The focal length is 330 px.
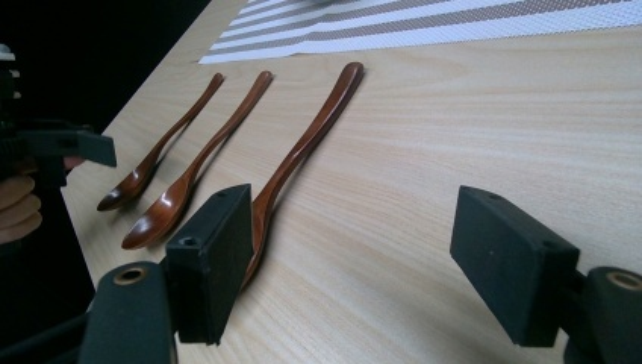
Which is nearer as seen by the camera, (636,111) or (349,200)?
(636,111)

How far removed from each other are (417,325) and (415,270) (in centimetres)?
2.0

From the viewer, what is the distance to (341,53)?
24.7 centimetres

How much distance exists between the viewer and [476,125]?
0.485ft

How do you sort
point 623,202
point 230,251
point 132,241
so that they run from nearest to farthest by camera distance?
1. point 230,251
2. point 623,202
3. point 132,241

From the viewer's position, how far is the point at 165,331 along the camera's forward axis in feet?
0.166

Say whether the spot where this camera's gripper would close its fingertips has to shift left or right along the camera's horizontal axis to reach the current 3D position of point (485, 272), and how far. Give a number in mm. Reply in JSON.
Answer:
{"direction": "right", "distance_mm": 32}

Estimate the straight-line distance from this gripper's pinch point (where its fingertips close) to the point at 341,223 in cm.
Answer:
5.1

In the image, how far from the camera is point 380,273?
137 mm

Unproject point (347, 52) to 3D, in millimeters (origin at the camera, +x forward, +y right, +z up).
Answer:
(243, 20, 95)

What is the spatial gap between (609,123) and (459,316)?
8.7cm

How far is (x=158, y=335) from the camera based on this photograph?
0.050 m

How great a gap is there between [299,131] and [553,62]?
0.143m

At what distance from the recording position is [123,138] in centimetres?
46.4

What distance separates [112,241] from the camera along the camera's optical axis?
0.987ft

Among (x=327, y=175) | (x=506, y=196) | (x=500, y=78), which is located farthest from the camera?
(x=327, y=175)

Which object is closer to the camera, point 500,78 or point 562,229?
point 562,229

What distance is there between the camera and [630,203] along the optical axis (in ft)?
0.333

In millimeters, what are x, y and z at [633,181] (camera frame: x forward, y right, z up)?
(104, 100, 0)

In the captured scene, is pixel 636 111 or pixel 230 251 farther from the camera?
pixel 636 111

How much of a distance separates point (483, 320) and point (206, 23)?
0.586 meters

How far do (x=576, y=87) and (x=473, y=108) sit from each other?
3.8 centimetres

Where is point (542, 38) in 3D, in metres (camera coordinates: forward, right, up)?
(0.152, 0.103, 0.066)

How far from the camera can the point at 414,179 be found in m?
0.151

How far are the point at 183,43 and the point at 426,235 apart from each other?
575mm

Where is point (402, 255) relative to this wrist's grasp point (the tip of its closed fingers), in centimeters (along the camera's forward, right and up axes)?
(2.3, 2.5, -2.4)

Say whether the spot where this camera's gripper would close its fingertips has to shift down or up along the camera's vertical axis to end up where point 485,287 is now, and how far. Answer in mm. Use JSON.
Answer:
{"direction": "down", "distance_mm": 19}
